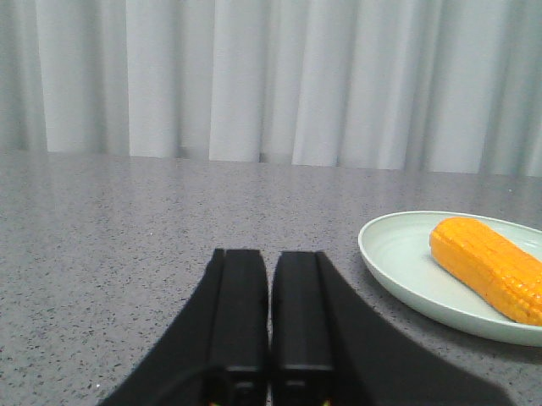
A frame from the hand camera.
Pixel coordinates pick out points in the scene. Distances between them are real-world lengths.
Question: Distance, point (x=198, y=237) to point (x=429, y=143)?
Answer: 47.8 centimeters

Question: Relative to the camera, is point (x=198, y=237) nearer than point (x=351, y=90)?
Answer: yes

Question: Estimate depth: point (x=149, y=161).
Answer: 70.6 centimeters

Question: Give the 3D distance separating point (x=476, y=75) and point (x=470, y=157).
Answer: 13.5 centimeters

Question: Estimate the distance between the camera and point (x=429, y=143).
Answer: 71.9 centimeters

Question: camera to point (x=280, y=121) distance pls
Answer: 72.3 centimeters

